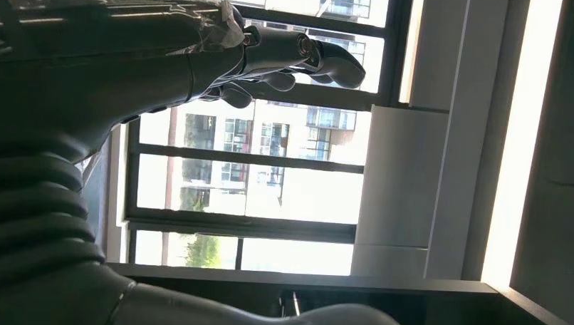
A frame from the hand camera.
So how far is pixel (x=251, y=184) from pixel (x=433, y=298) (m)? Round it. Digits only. 1.8
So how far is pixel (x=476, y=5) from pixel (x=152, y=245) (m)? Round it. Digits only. 2.5
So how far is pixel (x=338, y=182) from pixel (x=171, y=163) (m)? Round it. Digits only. 1.1
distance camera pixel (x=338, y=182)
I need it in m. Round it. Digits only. 2.1
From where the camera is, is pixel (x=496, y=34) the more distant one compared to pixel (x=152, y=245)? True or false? false
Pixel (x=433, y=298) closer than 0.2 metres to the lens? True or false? false
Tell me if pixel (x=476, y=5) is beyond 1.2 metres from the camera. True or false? true
